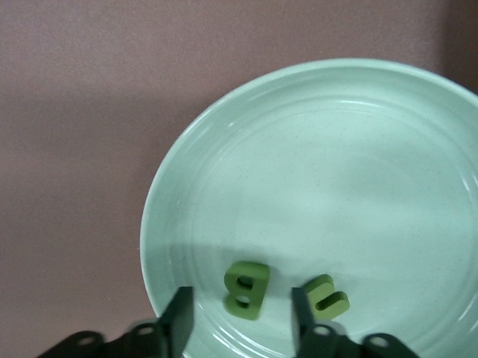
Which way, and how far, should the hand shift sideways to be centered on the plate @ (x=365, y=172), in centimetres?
right 6.4 centimetres
